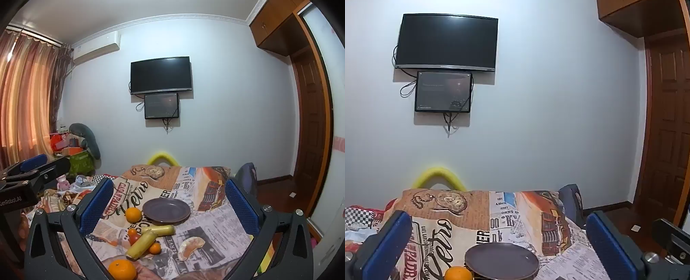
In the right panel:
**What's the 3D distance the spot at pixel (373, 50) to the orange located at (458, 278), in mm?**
1592 mm

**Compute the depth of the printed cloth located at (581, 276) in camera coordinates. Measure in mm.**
438 mm

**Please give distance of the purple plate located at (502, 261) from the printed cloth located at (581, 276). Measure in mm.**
213 mm

